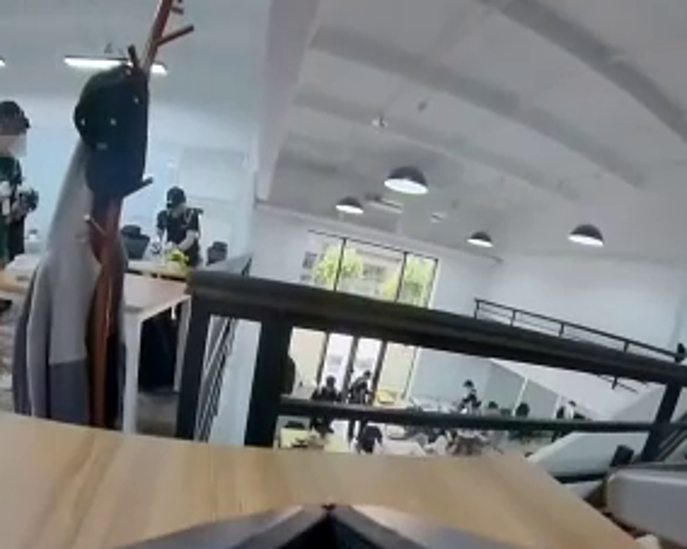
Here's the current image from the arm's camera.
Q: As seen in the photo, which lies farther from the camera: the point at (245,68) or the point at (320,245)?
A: the point at (320,245)
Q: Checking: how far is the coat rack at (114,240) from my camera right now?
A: 76 centimeters
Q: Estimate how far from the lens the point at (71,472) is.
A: 34 centimeters
